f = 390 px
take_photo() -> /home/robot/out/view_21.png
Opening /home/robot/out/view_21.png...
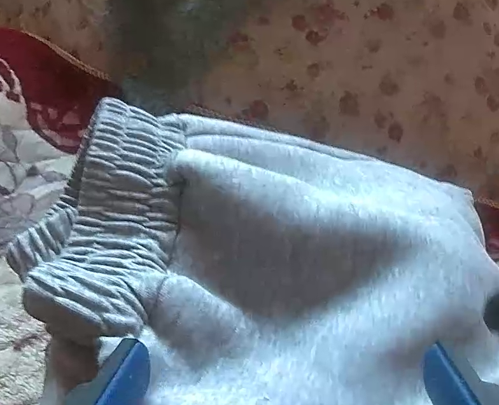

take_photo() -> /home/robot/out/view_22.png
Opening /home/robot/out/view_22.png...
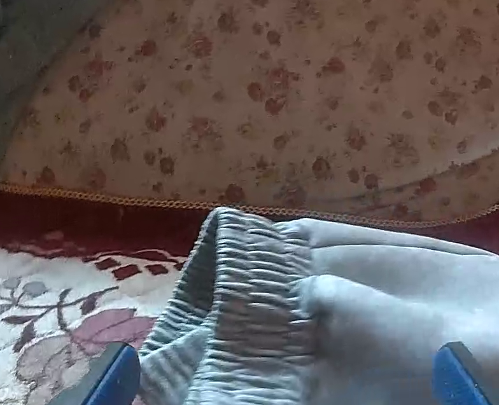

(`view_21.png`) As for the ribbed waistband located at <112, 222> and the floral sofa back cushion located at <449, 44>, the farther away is the floral sofa back cushion.
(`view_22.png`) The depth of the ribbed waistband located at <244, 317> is 160 millimetres.
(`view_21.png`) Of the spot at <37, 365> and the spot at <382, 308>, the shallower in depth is the spot at <382, 308>.
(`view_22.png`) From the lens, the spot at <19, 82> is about 462 millimetres away.
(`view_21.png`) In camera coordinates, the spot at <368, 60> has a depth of 469 millimetres.
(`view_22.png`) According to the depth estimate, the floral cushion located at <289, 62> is 499 millimetres from the camera.
